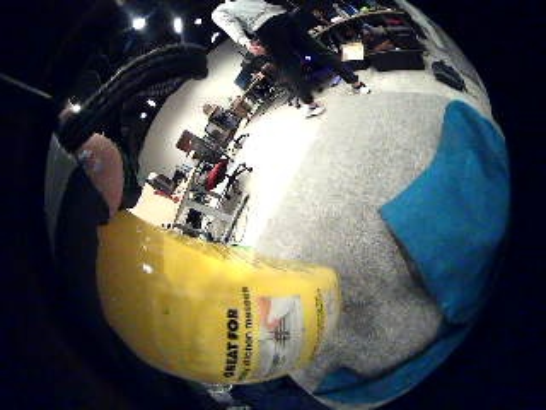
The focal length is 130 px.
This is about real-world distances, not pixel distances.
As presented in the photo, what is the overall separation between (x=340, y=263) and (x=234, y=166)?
2.863 metres

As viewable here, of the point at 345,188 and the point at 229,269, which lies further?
the point at 345,188

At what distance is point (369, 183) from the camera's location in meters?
0.129

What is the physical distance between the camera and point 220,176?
6.104 feet

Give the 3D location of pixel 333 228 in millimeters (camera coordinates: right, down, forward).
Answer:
(67, 36, 143)

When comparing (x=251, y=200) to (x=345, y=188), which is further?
(x=251, y=200)

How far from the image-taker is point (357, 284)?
0.097m

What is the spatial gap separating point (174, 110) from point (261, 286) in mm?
5940

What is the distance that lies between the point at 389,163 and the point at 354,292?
14.5 centimetres

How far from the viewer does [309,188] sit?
0.638ft

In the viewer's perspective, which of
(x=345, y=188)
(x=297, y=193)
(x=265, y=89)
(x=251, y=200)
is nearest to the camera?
(x=345, y=188)

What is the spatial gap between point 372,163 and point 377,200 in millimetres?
50

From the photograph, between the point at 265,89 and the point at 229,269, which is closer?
the point at 229,269

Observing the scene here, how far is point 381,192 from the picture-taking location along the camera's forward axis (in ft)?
0.375

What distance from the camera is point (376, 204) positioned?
0.115 m

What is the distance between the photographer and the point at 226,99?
388.7 cm

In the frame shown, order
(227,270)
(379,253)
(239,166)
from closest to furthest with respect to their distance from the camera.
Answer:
(227,270) → (379,253) → (239,166)

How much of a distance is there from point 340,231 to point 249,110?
15.480 ft

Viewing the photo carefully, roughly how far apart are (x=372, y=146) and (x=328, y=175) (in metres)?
0.075

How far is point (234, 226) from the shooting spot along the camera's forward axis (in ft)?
5.118

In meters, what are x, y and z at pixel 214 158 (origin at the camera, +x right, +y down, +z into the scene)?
(-1.121, -0.705, 2.097)

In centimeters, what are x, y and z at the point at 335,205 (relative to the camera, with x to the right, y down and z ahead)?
(7.3, 1.0, 15.3)

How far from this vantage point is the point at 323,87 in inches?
50.72
